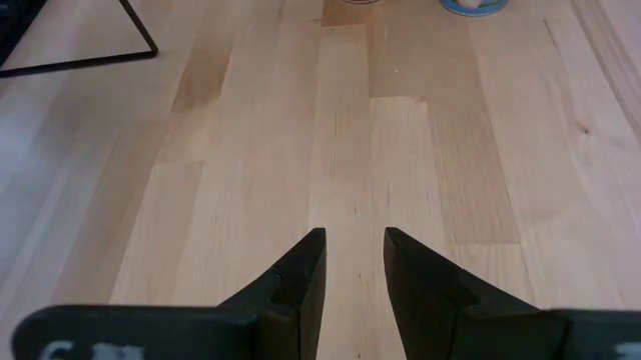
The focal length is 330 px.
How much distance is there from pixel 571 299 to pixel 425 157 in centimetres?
12.6

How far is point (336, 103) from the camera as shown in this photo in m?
0.285

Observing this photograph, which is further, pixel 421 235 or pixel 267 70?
pixel 267 70

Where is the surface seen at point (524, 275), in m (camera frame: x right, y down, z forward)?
(0.124, 0.057, 0.199)

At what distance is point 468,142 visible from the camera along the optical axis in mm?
248

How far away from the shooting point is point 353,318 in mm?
201

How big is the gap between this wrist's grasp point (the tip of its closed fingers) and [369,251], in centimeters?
11.5

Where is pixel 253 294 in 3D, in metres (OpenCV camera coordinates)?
(-0.013, 0.021, 0.062)

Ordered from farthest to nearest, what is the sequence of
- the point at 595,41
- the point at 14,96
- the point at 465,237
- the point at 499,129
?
the point at 14,96 → the point at 595,41 → the point at 499,129 → the point at 465,237

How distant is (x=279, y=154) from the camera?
267 mm

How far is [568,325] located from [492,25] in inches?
13.48

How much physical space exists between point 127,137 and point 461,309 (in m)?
0.326

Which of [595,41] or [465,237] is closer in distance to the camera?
[465,237]

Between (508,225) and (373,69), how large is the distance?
175 millimetres

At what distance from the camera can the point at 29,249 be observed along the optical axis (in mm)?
257

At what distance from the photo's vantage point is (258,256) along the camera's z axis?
0.229 metres

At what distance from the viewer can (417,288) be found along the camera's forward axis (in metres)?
0.076

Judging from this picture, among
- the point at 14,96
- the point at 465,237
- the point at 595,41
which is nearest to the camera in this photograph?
the point at 465,237

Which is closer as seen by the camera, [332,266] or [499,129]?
[332,266]

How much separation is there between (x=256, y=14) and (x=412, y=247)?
358 millimetres

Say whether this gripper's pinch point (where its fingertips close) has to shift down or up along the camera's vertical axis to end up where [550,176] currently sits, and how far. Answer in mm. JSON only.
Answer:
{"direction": "up", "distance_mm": 24}

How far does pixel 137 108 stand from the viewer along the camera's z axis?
0.317 metres

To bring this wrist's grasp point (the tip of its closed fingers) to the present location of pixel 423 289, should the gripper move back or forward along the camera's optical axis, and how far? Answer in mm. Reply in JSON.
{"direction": "back", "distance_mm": 37}

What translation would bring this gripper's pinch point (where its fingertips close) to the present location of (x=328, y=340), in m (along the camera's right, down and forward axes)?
(-0.007, 0.077, 0.088)

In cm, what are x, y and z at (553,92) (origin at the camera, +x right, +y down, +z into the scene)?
(18.6, -7.4, 25.9)

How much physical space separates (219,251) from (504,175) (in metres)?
0.212

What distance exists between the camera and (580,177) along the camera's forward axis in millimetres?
223
